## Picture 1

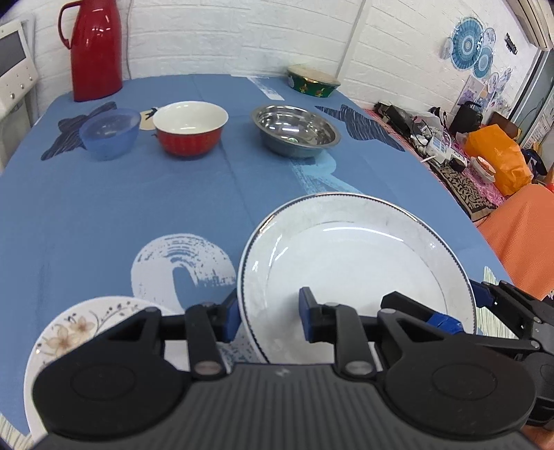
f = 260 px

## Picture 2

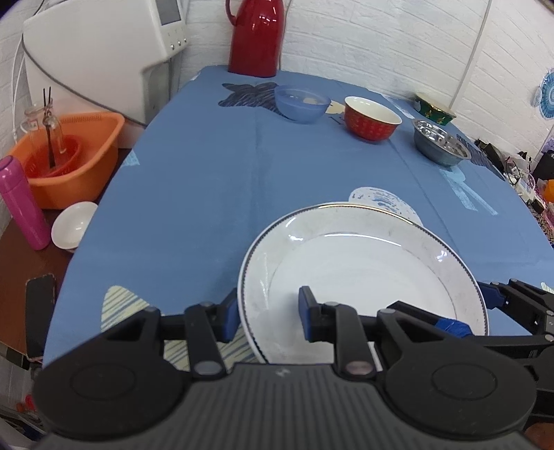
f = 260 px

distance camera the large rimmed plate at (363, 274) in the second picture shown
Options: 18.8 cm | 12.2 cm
18.8 cm

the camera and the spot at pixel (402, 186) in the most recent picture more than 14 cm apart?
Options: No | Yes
Yes

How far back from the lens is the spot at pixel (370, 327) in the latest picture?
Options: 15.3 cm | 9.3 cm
9.3 cm

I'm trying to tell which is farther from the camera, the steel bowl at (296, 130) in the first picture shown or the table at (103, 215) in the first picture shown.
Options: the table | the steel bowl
the steel bowl

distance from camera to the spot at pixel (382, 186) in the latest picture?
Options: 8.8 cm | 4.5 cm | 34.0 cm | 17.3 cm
34.0 cm

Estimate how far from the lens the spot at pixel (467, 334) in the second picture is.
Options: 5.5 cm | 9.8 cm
9.8 cm

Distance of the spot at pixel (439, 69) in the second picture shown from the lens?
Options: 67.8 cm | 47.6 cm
67.8 cm

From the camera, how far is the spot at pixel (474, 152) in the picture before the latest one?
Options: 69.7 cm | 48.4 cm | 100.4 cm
100.4 cm

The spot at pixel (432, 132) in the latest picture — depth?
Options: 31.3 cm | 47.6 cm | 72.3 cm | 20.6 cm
47.6 cm

